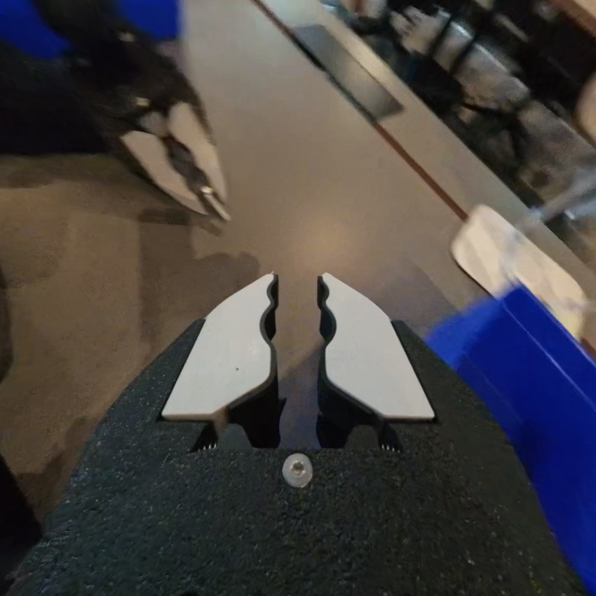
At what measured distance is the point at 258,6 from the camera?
48.4 centimetres

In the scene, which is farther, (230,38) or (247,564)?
(230,38)

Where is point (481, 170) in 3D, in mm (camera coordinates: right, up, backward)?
(354, 245, -482)

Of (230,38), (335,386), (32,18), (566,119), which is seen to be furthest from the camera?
(566,119)

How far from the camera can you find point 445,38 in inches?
57.72

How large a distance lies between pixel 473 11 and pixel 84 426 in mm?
4414

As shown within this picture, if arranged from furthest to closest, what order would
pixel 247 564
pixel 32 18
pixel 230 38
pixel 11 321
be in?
pixel 230 38
pixel 32 18
pixel 11 321
pixel 247 564

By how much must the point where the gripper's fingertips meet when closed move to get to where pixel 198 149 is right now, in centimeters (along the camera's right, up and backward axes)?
(-9.9, 13.8, -10.8)

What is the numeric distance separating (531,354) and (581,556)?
0.171 meters

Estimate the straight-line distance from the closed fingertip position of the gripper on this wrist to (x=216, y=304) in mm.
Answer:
144

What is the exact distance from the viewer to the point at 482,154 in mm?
1855

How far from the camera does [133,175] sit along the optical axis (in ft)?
0.936

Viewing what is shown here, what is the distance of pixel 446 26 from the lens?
141.5 centimetres

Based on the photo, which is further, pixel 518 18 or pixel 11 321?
pixel 518 18

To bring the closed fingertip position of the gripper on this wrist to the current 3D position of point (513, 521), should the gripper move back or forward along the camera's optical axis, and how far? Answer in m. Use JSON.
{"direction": "back", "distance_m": 0.098}

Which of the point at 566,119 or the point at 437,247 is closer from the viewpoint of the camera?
the point at 437,247

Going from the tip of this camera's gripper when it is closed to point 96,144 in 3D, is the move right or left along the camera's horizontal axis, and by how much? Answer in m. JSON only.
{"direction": "left", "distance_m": 0.224}

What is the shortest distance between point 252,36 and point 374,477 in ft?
2.088

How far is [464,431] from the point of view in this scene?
0.058 m

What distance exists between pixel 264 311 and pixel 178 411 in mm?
45

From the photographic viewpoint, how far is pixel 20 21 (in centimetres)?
27.1

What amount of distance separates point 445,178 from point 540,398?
362 mm

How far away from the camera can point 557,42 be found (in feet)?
3.502

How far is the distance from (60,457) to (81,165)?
0.930ft

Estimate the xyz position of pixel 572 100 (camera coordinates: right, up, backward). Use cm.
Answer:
(156.9, 113.2, -143.1)

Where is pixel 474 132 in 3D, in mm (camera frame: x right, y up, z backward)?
(1353, 1270, -1918)

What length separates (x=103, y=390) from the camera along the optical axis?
208mm
